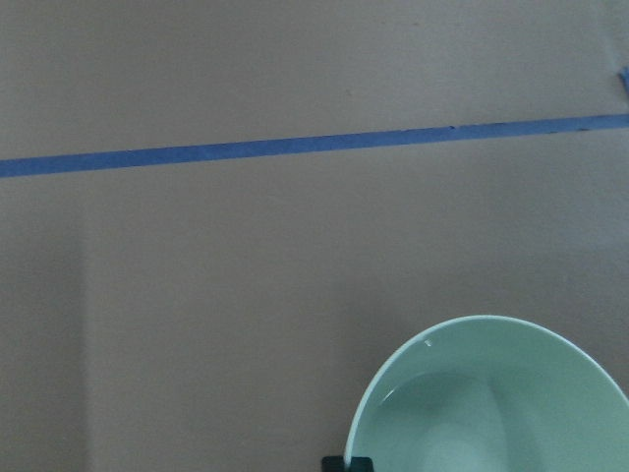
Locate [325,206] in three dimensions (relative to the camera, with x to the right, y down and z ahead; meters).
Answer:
(0.007, -0.020, 0.275)

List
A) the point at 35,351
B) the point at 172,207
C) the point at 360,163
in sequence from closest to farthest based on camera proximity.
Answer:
the point at 35,351 → the point at 172,207 → the point at 360,163

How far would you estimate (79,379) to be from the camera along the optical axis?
0.224 metres

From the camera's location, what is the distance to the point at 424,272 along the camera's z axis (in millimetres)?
276

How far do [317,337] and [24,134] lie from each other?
197 mm

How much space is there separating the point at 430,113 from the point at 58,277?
0.246 m

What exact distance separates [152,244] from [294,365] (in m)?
0.101

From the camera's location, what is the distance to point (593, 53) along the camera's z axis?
0.354m

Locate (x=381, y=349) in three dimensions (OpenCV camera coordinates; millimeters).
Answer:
(38, 63, 258)

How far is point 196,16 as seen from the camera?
29.3 centimetres

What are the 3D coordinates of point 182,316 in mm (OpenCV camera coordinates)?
(-70, 41, 242)

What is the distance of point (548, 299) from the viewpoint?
0.289m

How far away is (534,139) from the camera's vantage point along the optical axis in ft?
1.050

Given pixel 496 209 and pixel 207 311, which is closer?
pixel 207 311

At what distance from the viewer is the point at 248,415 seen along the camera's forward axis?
0.769 ft

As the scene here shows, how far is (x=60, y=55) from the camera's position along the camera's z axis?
267 millimetres

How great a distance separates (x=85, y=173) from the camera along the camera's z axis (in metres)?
0.252

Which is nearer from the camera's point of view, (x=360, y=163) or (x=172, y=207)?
(x=172, y=207)

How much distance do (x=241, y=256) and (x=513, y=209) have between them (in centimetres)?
18.0

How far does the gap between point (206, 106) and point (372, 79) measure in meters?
0.112

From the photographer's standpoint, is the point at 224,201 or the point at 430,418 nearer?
the point at 430,418

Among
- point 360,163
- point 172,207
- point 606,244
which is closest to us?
point 172,207
